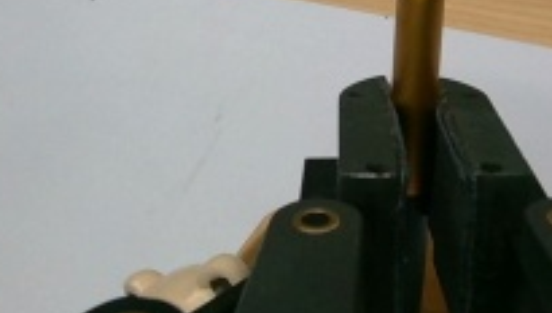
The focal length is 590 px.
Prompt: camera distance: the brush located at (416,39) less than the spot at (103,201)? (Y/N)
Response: Y.

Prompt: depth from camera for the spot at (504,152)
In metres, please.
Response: From where the picture was taken, the spot at (504,152) is about 0.080 m away.

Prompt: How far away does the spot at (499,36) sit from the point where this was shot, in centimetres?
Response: The spot at (499,36) appears at a camera distance of 30.9 cm.

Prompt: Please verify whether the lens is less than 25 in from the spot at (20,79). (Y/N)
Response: Y.

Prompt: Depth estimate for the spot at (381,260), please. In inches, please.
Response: In camera coordinates, the spot at (381,260) has a depth of 3.2 in.

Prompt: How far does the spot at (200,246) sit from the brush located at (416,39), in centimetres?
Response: The brush located at (416,39) and the spot at (200,246) sit about 17.4 cm from each other.

